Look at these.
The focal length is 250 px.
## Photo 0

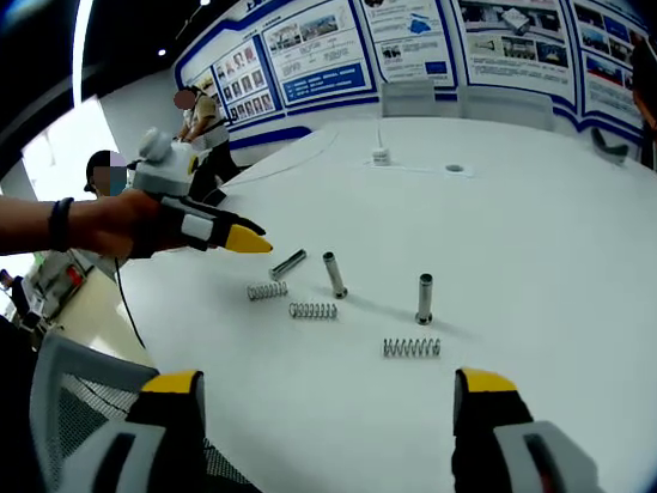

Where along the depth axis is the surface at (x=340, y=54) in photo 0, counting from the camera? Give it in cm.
189.0
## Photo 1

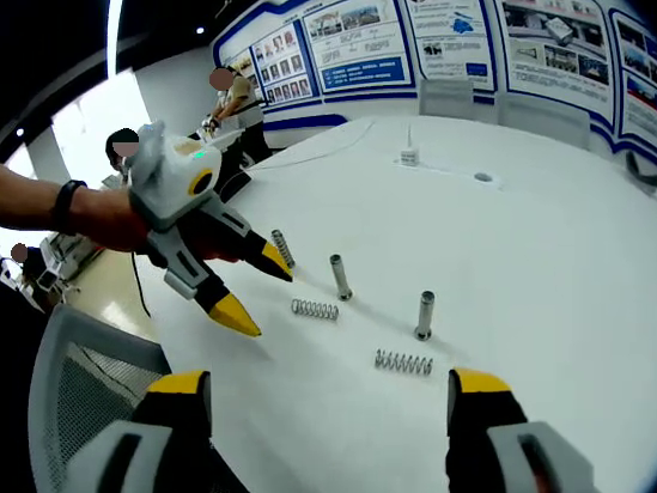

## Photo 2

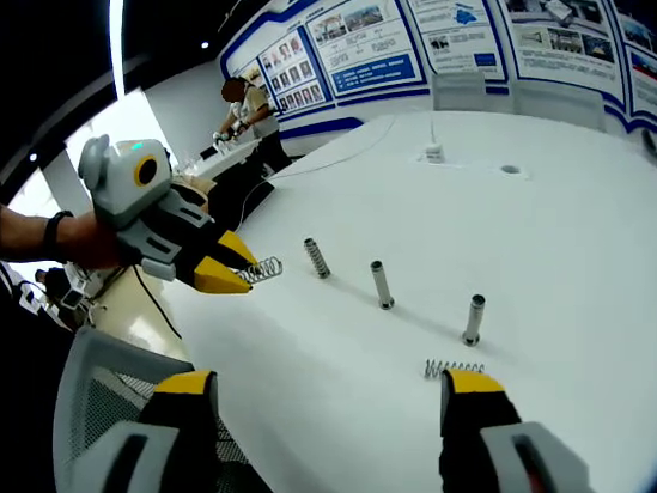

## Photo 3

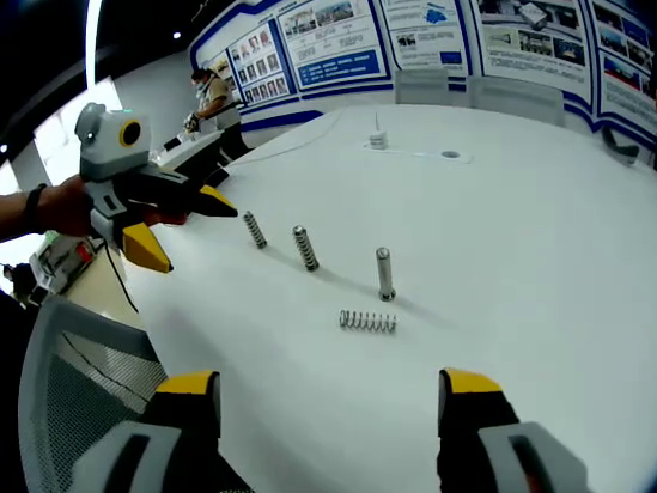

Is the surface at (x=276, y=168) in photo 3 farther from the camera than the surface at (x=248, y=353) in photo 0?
Yes.
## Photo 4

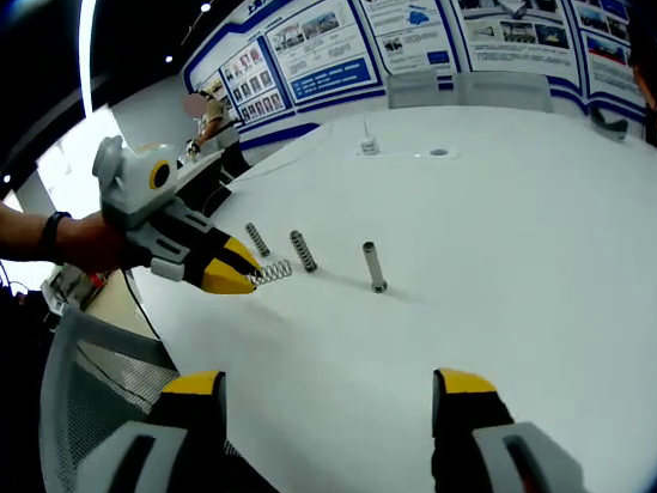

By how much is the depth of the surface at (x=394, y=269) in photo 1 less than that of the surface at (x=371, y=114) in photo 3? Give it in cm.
60.0
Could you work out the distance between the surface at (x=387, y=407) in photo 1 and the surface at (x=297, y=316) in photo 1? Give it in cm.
14.2
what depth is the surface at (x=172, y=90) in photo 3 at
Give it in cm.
323.7
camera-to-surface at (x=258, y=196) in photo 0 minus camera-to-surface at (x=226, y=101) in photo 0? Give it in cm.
-247.8
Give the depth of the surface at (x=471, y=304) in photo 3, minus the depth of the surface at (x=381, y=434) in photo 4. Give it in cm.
6.2
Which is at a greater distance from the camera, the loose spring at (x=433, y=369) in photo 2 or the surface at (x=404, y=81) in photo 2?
surface at (x=404, y=81) in photo 2
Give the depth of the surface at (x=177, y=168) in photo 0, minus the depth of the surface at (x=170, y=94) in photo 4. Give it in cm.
-316.3
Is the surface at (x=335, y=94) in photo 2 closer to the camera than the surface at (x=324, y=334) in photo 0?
No.
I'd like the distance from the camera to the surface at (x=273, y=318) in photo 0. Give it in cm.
27.9
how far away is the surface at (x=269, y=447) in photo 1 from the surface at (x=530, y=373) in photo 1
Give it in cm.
24.2
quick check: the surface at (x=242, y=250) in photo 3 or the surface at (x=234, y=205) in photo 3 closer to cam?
surface at (x=242, y=250) in photo 3
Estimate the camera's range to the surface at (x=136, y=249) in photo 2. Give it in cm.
16.6
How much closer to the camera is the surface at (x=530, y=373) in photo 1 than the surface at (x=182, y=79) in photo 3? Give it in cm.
313.8
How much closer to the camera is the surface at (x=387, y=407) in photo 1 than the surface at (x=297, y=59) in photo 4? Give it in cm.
203.3
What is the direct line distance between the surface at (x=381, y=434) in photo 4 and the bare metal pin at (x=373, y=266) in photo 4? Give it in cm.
15.3
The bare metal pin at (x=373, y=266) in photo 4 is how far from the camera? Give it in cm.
23.9
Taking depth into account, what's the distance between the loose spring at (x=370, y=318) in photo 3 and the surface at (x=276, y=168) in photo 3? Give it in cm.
50.6
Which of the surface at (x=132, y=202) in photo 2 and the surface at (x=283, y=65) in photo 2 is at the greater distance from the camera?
surface at (x=283, y=65) in photo 2
